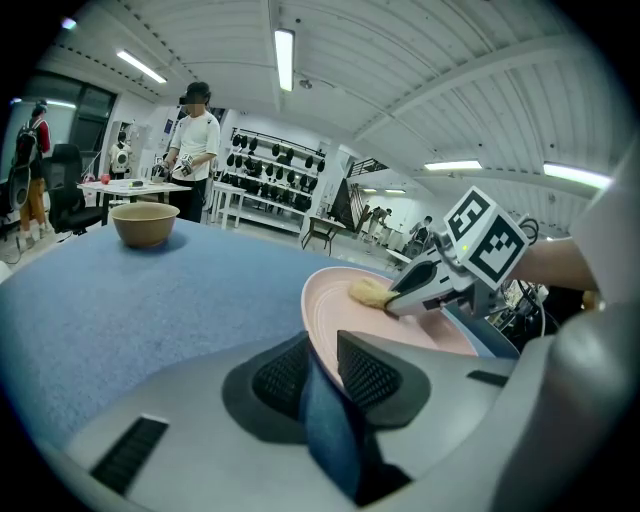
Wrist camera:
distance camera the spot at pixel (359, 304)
approx. 0.21 metres
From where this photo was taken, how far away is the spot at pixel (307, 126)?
approx. 2.92 metres
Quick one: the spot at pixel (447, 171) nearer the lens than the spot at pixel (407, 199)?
yes
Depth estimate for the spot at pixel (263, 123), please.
approx. 5.59 metres
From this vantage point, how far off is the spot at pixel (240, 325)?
approx. 0.13 metres
